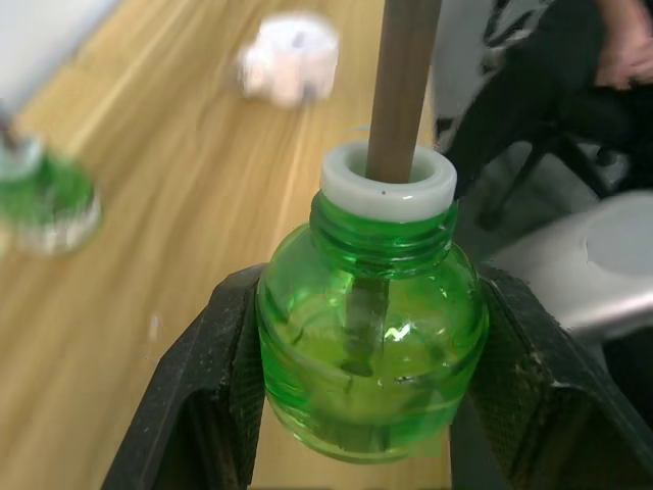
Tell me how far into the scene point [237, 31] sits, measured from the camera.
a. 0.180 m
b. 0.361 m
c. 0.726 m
b
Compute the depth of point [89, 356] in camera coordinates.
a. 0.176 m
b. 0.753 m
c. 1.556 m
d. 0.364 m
a
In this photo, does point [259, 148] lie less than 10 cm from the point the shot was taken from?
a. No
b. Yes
a
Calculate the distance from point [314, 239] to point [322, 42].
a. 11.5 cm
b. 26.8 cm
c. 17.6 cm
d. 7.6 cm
b
